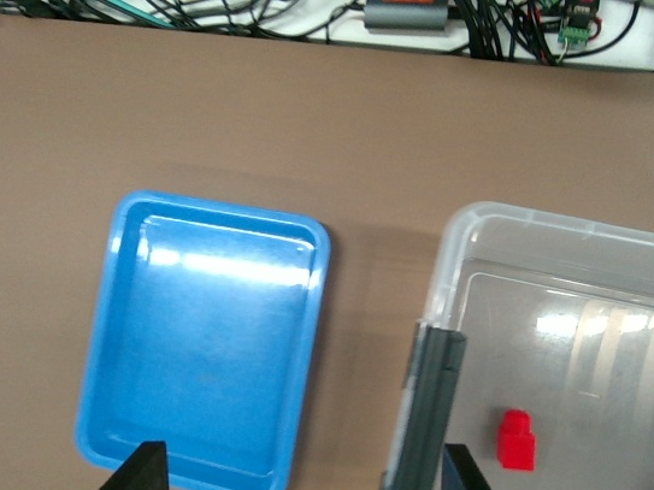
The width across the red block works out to 0.038 metres.
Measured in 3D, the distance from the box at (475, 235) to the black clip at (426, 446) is 0.168 metres.
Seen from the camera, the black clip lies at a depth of 0.356 metres.
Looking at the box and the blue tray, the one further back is the blue tray.
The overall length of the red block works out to 0.059 metres.
